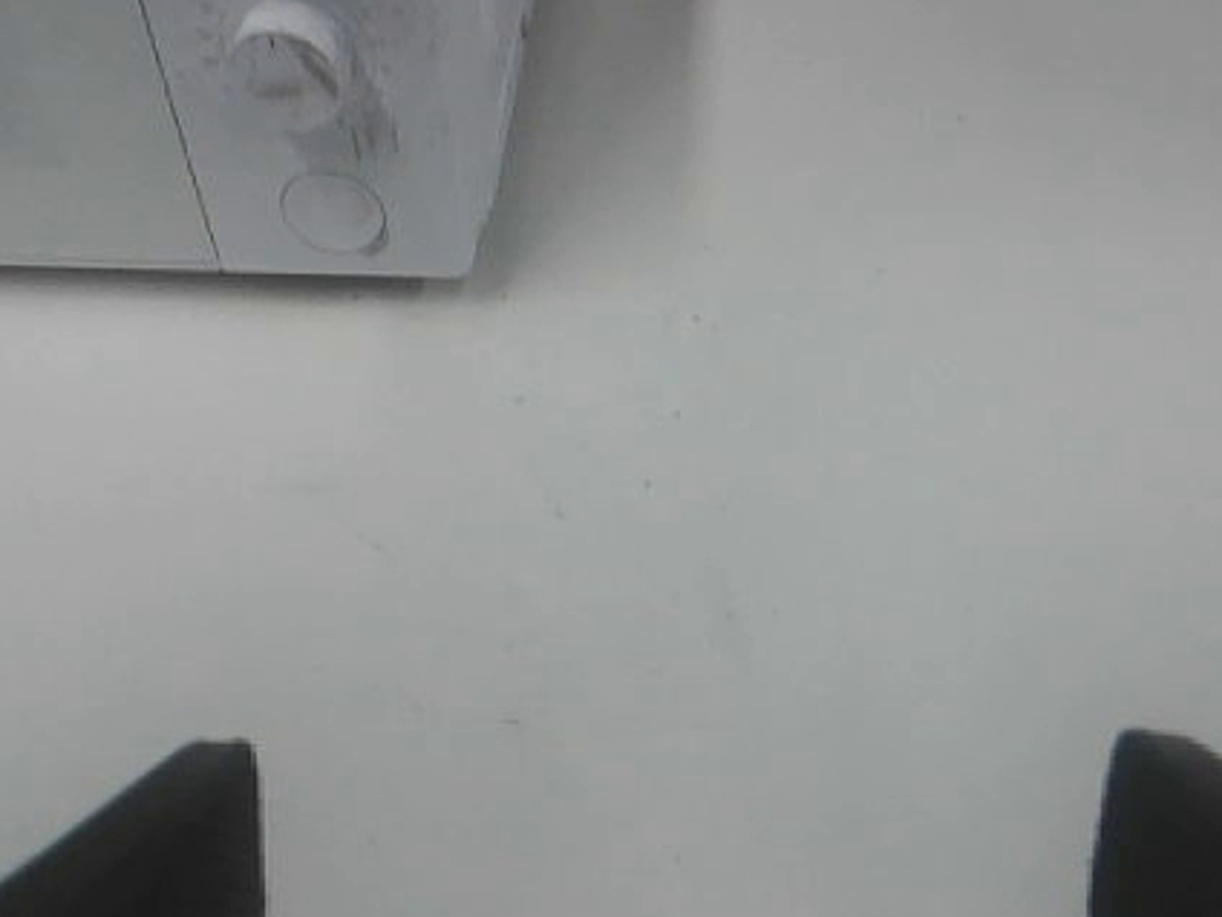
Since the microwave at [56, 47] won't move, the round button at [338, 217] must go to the left in the image to meet it.
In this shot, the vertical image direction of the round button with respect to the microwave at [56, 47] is down.
